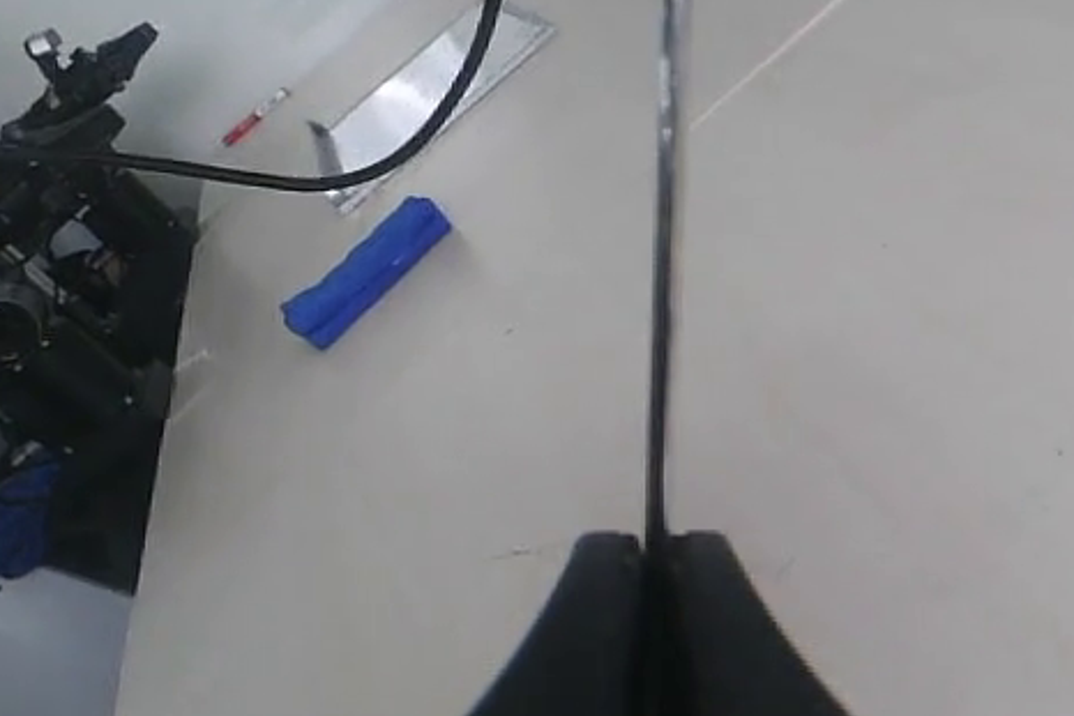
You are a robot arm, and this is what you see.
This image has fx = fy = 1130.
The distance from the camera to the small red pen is 6.2 ft.
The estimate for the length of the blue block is 0.5 ft.
